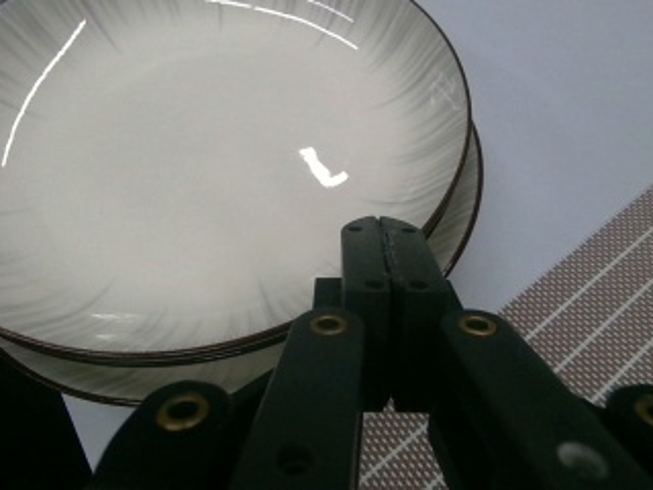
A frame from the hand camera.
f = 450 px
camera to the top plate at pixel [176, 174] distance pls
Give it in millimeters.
Roughly 191 mm from the viewpoint.
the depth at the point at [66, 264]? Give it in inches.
That's 6.6 in.
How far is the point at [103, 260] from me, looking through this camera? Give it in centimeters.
Somewhere near 16.9 cm.
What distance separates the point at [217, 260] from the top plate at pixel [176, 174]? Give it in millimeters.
The distance is about 49 mm.
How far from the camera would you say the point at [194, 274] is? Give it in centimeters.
Depth: 16.4 cm.
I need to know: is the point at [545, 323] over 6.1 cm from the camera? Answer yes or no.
yes
